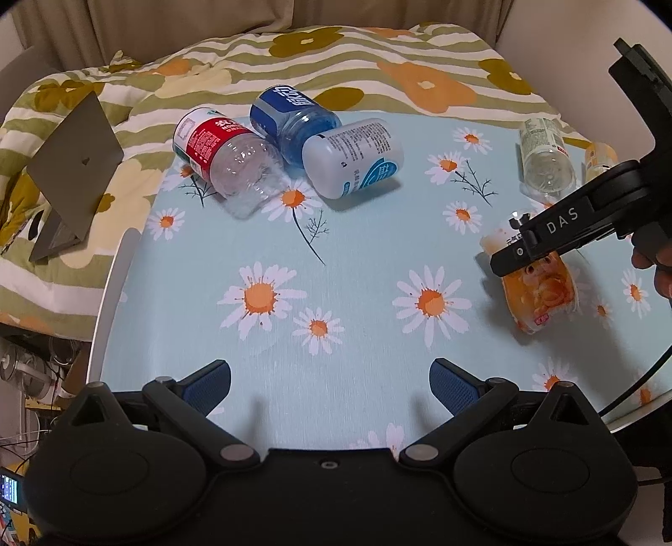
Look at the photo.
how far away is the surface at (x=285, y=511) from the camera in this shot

4.5 centimeters.

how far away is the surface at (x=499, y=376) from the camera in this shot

20.4 centimeters.

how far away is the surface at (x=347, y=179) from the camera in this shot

23.9 centimeters.

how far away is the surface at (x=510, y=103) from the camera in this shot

66.8 centimeters.

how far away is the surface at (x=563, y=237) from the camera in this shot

12.9 centimeters.

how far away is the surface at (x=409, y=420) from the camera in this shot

19.2 centimeters.

